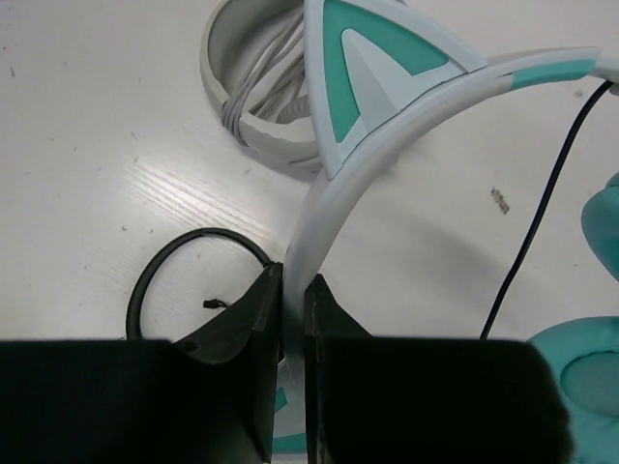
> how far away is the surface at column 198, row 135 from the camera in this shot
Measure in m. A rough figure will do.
The depth is 0.38 m.
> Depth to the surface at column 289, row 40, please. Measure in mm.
The surface at column 289, row 40 sits about 343 mm away.
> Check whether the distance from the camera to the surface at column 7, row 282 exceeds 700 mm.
Nope
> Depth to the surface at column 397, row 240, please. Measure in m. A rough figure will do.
Somewhere near 0.40 m.
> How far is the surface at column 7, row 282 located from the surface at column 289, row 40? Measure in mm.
approx 344 mm
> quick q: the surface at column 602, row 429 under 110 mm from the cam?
Nope
